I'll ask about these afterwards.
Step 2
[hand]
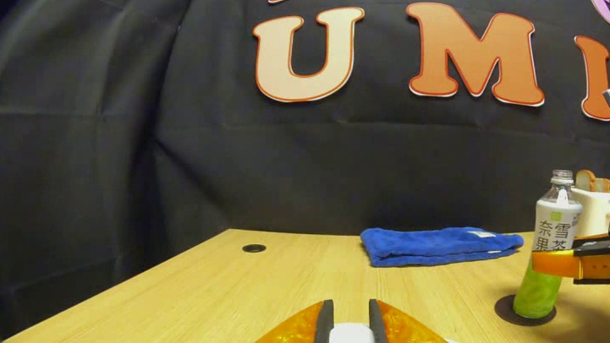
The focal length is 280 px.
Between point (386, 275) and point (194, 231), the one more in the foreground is point (386, 275).
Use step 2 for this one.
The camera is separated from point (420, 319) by 29.6 cm.
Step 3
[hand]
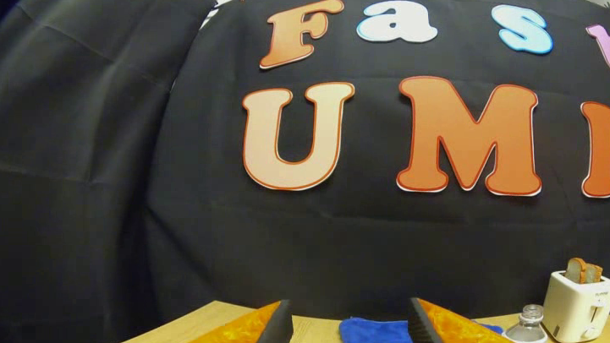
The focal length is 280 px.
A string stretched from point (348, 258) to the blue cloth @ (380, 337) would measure 22.9 cm.
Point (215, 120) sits 80.3 cm from the camera.
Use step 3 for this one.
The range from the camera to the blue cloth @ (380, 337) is 45.1 cm.
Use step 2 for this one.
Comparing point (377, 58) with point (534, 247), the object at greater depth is point (377, 58).
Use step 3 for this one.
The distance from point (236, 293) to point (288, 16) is 106.5 cm.
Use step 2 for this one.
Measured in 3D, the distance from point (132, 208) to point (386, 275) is 69.6 cm.
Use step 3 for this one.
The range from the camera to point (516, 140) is 49.1 cm.
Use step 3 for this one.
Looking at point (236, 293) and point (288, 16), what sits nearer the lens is point (236, 293).
